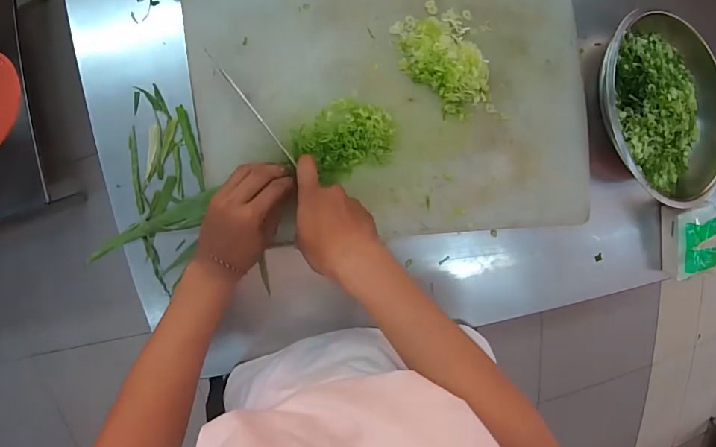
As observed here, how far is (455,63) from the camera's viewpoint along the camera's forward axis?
19.16 inches

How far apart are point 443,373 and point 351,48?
34.9cm

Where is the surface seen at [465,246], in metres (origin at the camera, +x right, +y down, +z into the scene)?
(0.134, 0.025, 0.562)

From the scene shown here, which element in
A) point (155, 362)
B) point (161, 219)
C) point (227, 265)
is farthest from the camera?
point (161, 219)

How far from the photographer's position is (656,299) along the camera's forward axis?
168.3 cm

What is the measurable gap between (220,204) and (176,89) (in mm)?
164

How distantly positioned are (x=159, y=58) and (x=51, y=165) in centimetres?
83.9

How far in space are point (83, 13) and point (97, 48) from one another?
55 millimetres

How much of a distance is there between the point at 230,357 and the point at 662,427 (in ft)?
7.778

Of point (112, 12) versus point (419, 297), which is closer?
point (419, 297)

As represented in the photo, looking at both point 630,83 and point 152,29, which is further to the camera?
point 630,83

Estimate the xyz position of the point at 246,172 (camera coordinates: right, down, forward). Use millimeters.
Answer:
(-108, -52, 445)

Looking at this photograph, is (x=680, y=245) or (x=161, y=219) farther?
(x=680, y=245)

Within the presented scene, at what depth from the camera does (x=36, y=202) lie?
109.0 cm

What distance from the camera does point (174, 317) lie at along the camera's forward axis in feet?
1.331

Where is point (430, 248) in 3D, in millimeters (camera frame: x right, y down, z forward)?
(89, 29, 557)

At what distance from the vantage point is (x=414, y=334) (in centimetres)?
36.6

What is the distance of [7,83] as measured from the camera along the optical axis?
3.086 feet

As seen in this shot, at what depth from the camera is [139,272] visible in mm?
513

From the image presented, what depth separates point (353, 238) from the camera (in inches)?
15.80

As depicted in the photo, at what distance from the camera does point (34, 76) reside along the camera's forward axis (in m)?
0.990

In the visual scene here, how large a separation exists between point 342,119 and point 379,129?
0.042 metres

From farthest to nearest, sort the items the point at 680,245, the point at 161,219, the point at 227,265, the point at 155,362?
the point at 680,245 → the point at 161,219 → the point at 227,265 → the point at 155,362
